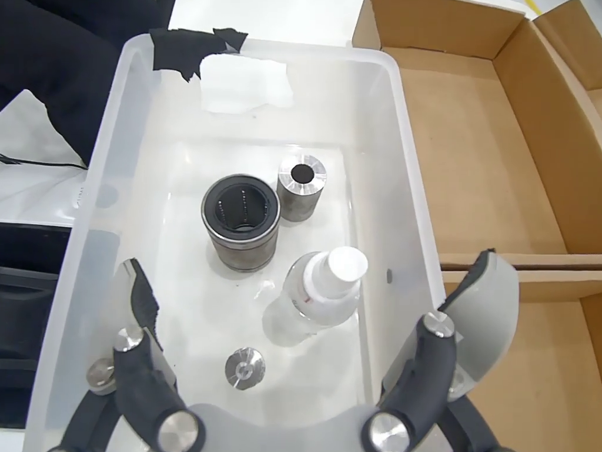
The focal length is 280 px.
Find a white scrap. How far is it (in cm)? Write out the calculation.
Position in the image: (245, 87)
Edges: (200, 84), (289, 84)
Size in the image = 289 − 200 = 89 px
Physical size ≈ 7.1 cm
Depth = focal length × physical size ÷ size in the image = 280 × 7.1 ÷ 89 = 22.3 cm
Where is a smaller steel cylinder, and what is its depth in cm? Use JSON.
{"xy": [302, 187], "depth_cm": 21.4}
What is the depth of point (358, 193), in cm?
26.8
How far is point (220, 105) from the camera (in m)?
0.241
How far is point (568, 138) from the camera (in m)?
0.274
